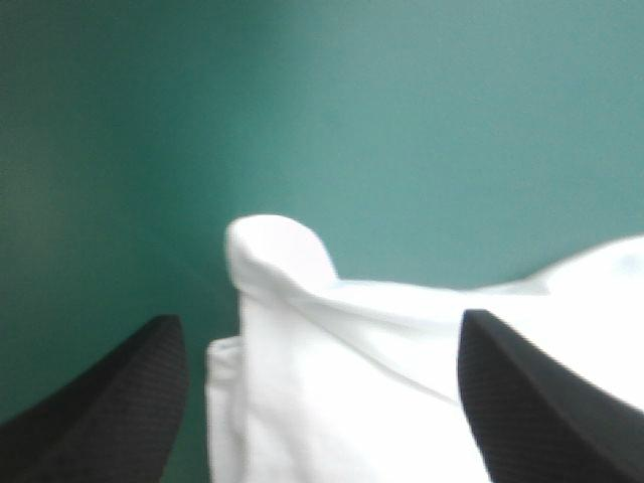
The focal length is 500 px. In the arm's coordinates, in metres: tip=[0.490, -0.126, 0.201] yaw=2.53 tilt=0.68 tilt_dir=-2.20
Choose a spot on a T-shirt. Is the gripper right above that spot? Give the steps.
T-shirt: at (281, 251)
Spot straight below the gripper: (320, 363)
Offset right in the image ≈ -0.018 m
Offset up in the image ≈ 0.055 m
Image right, in the arm's axes = (cos(yaw), sin(yaw)) = (cos(2.53), sin(2.53)) = (-0.819, 0.574)
Image up, in the arm's axes = (-sin(yaw), cos(yaw)) = (-0.574, -0.819)
Move = offset right × image right + offset up × image up = -0.018 × (-0.819, 0.574) + 0.055 × (-0.574, -0.819) = (-0.017, -0.055) m
New position = tip + move = (0.490, -0.126) + (-0.017, -0.055) = (0.473, -0.181) m
Length of the move = √((-0.017)² + (-0.055)²) = 0.058 m
Lined up (within 0.02 m)? 0.058 ≥ 0.02, so no
